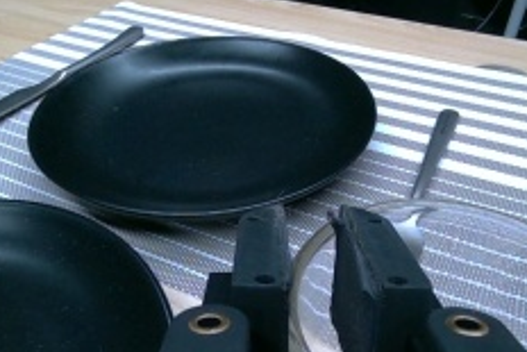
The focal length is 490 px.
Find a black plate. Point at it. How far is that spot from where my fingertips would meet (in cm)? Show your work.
Where the fingertips would meet: pixel (308, 269), depth ≈ 11.2 cm
Black plate: pixel (201, 128), depth ≈ 32.2 cm
Forward = object depth - fingertip depth = 32.2 - 11.2 = 21.0 cm
Right of the fingertips ≈ -5.3 cm
Down from the fingertips ≈ -7.7 cm
Distance = sqrt(forward^2 + right^2 + down^2) = sqrt(21.0^2 + (-5.3)^2 + (-7.7)^2) = 23.0 cm
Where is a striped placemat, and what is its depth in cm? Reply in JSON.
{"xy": [505, 166], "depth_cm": 30.0}
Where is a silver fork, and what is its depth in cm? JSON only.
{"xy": [446, 123], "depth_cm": 32.9}
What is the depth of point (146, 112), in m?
0.34
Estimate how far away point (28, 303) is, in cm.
20.9
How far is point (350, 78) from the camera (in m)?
0.33
